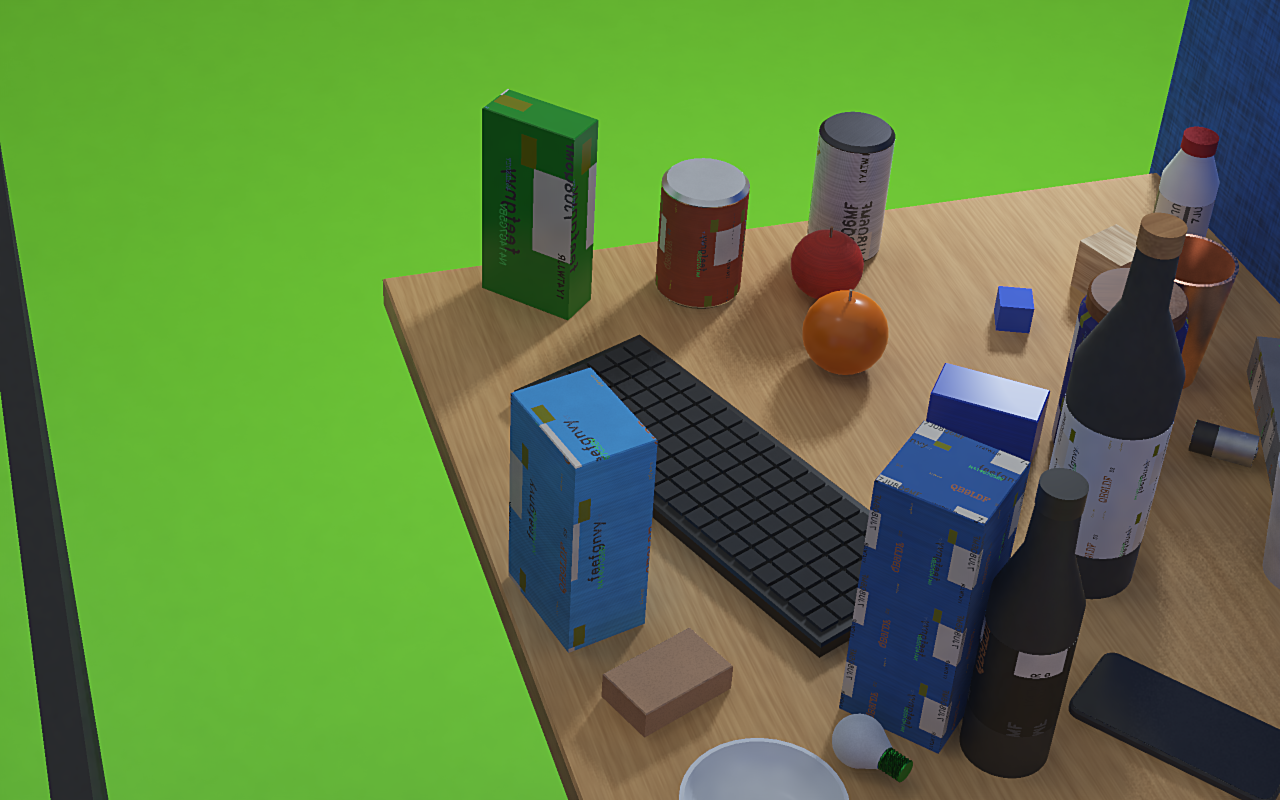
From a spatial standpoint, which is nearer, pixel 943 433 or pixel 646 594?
pixel 943 433

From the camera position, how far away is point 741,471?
5.174ft

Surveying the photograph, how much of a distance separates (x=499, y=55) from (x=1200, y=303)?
2342 millimetres

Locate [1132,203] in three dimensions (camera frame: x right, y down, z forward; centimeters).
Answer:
(46.2, -18.4, 193.9)

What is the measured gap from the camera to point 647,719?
1.371 metres

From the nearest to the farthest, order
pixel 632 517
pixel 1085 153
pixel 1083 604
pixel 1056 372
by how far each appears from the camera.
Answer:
1. pixel 1083 604
2. pixel 632 517
3. pixel 1056 372
4. pixel 1085 153

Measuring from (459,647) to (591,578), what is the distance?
4.040 ft

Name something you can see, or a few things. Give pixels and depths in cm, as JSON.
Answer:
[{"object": "can", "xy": [852, 178], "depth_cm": 177.5}, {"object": "battery", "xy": [1224, 443], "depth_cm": 162.7}]

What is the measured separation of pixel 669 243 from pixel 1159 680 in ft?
1.833

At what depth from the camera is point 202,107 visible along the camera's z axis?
3.611 m

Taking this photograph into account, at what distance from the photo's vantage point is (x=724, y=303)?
69.76 inches

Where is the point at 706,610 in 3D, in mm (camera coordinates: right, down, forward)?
(48, 151, 1480)

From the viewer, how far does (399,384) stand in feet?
9.917

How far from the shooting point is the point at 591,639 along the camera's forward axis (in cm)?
144.4

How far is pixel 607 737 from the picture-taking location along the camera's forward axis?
1380 mm

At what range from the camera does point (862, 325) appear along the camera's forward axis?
1.666 meters

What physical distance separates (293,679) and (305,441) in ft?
1.517

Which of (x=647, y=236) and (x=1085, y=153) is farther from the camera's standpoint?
(x=1085, y=153)
